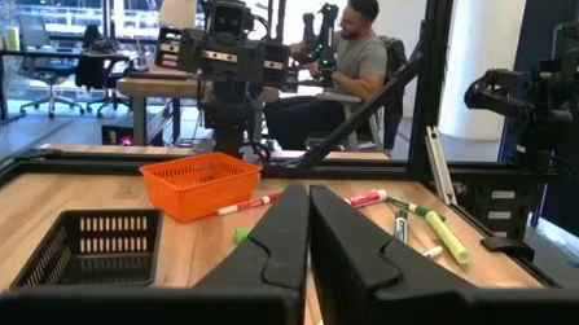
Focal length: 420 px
how much do i slide the jaws over and up or down so they're lined up on the black bin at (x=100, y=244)
[centimetres] Roughly is fine. Just the number. Positive means left and up.
=> (+21, -23)
Question for the scene: gripper goes 70 centimetres ahead in its facing direction — is the black bin still beyond it? (yes/no)
=> no
